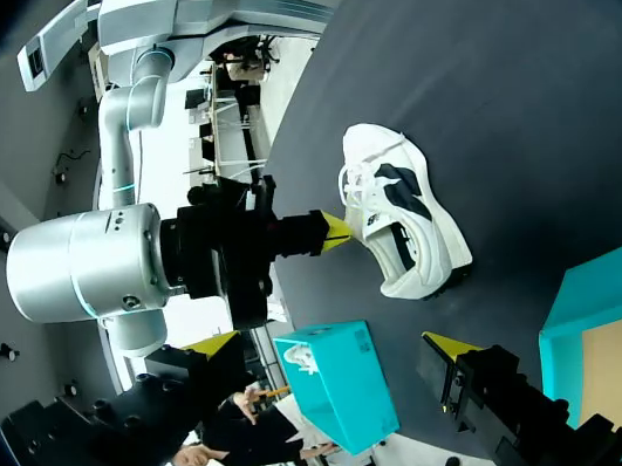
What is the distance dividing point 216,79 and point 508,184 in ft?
16.316

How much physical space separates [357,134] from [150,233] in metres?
0.317

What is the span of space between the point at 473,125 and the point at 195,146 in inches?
167.05

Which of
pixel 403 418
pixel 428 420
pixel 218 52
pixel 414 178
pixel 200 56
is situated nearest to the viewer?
pixel 414 178

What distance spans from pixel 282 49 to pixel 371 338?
330.4 centimetres

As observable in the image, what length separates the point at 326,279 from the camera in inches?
25.74

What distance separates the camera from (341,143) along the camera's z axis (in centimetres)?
49.5

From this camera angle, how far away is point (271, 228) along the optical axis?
0.737 ft

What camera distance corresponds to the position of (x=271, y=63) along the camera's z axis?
9.613 ft

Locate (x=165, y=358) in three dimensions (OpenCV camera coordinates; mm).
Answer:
(-49, 40, 63)

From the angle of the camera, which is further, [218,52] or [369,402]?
[218,52]

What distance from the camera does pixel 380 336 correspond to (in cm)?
47.2

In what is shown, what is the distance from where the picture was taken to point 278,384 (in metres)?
2.821

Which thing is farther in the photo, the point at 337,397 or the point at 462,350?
the point at 337,397

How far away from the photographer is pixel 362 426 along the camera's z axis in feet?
1.335

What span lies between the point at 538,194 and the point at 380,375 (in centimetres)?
47.5

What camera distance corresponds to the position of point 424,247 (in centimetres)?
25.8

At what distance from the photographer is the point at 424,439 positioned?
354 millimetres

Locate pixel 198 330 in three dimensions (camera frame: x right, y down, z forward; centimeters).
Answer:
(-149.1, 124.7, 281.5)

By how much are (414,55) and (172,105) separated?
5.012 meters

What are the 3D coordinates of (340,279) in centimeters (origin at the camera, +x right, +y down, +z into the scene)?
(7.0, 11.1, 58.4)

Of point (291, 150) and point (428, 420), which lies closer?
point (428, 420)

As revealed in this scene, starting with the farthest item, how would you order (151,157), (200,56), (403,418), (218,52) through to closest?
(151,157) > (218,52) > (200,56) > (403,418)
